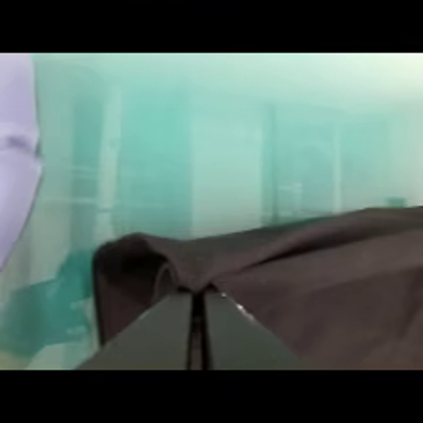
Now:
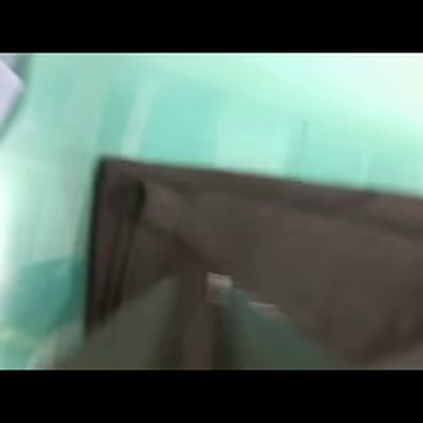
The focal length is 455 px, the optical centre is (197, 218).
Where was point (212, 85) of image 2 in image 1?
[200, 136]
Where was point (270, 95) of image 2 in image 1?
[252, 133]
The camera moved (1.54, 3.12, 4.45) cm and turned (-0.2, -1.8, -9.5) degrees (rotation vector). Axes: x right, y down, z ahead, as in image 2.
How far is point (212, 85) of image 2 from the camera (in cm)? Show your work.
Same point in image 1: (200, 136)
Lens distortion: small
With the camera's turn undone = (200, 136) rotated by (0.2, 1.8, 9.5) degrees = (228, 137)
Disparity in y = 137 - 85 = 52 px
Pixels from centre = 137 - 218 = -81 px
Depth = (focal length · move down - pixels from centre · move ahead) / disparity = (455 · 3.12 - (-81) · 4.45) / 52 = (1419.6 - (-360.45)) / 52 = 1780.05 / 52 = 34.2 cm
